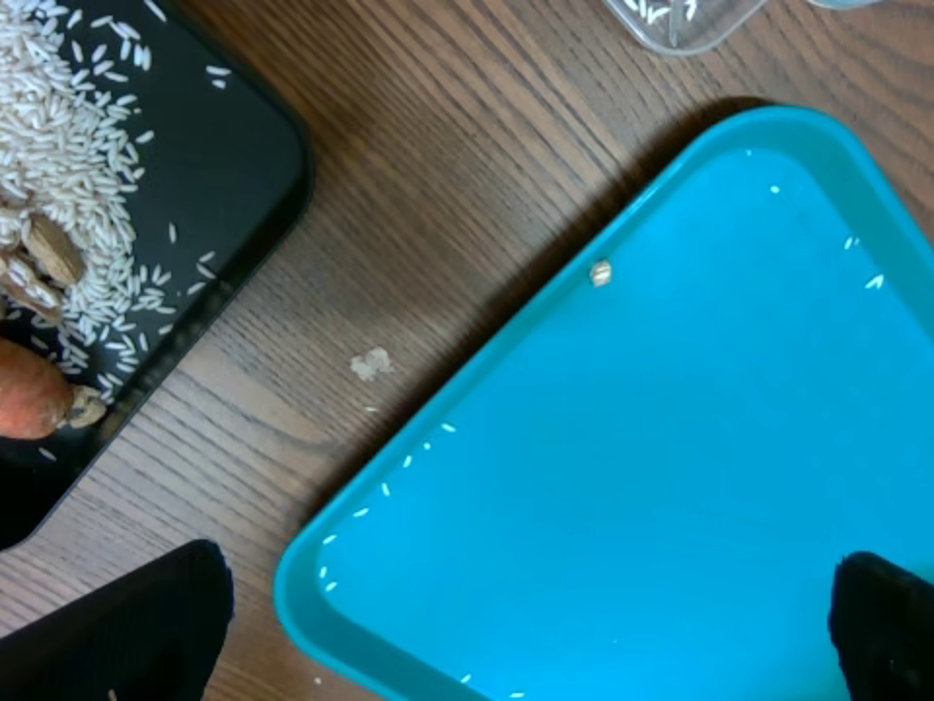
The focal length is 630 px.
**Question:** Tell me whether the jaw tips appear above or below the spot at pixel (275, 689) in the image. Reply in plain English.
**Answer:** In the image, the jaw tips are above the spot at pixel (275, 689).

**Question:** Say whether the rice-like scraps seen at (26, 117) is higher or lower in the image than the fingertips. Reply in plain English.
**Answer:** The rice-like scraps seen at (26, 117) is higher in the image.

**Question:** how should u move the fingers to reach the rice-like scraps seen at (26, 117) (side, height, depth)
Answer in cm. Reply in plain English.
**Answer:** From the current fingertip position, the rice-like scraps seen at (26, 117) is reached by moving 15.5 cm left, 5.3 cm up and 13.3 cm forward.

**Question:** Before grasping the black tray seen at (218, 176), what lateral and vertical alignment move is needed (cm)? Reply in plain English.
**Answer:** The lateral and vertical move bringing the gripper in line with the black tray seen at (218, 176) is 10.4 cm left and 3.3 cm up.

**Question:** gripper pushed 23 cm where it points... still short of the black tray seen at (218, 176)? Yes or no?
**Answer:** no

